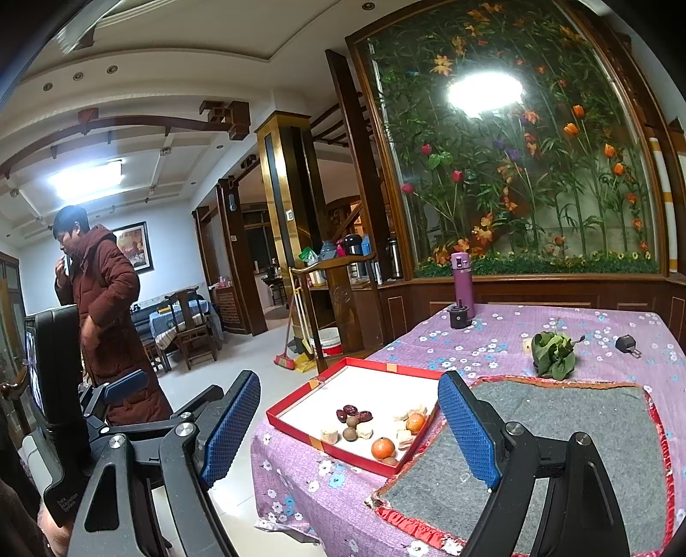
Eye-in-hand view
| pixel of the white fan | No white fan in view |
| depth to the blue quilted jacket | Can't see any blue quilted jacket |
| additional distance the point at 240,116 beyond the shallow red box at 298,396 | 146.3 cm |
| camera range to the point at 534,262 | 127.2 cm |
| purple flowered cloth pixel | 300,493 |
